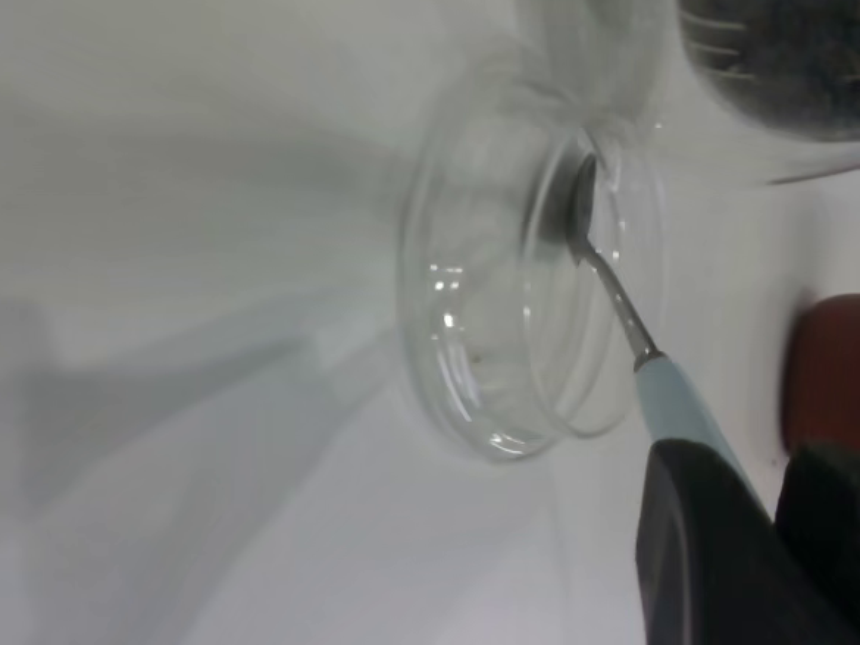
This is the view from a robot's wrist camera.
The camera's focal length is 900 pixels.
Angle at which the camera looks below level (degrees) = 34°
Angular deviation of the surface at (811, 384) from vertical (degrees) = 15°
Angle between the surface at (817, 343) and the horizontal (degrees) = 73°
